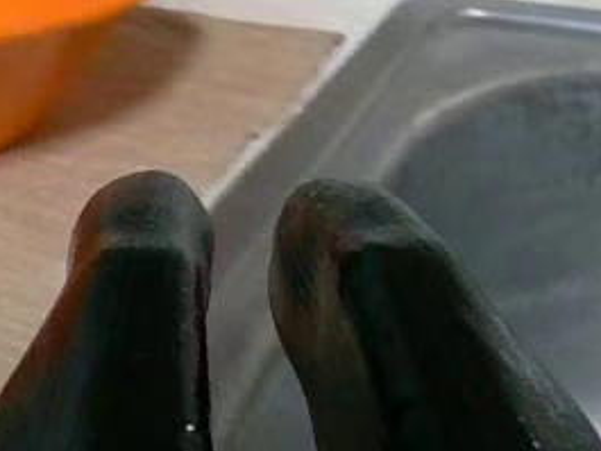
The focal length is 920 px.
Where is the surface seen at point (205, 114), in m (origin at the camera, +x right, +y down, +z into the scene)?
(-0.030, -0.034, 0.277)

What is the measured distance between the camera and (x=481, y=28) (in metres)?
0.348

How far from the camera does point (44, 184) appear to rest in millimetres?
232

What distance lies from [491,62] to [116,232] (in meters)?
0.259

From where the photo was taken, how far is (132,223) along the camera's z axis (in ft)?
0.288

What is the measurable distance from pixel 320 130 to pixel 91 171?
7.1 centimetres

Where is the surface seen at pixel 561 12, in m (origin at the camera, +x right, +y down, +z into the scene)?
(0.098, -0.081, 0.358)

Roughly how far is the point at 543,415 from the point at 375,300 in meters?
0.015

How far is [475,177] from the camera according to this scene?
30.4cm

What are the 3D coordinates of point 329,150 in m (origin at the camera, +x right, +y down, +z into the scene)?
(0.008, -0.021, 0.260)

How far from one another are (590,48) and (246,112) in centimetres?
13.3

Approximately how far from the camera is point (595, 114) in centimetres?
32.3

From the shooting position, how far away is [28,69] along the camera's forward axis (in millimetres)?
205

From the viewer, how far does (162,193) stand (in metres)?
0.100

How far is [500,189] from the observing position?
0.313 m

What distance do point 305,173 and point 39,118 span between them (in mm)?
82

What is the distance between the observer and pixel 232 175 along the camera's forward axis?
247mm

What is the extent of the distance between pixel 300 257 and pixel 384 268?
1.8 cm
